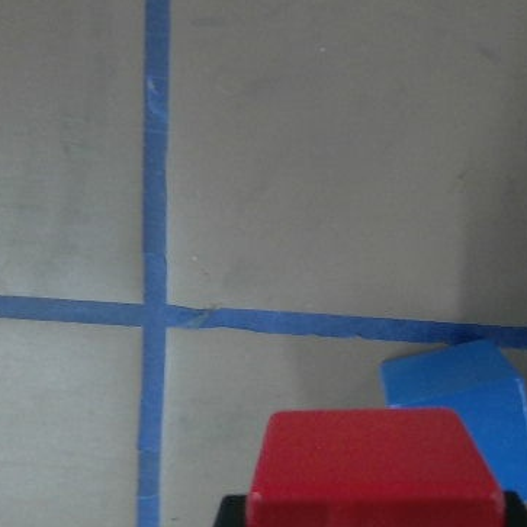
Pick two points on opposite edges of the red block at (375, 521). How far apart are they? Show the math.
Real span ≈ 4.8 cm
Edge pixels: (247, 521), (503, 521)
Apparent span = 503 - 247 = 256 px
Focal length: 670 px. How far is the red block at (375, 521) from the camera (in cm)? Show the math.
Depth = focal length * real span / apparent span = 670 * 4.8 / 256 = 12.6 cm
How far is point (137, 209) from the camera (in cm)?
27.7
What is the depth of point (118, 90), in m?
0.268
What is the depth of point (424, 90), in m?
0.267
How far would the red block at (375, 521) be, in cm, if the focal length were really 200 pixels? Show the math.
Depth = focal length * real span / apparent span = 200 * 4.8 / 256 = 3.8 cm
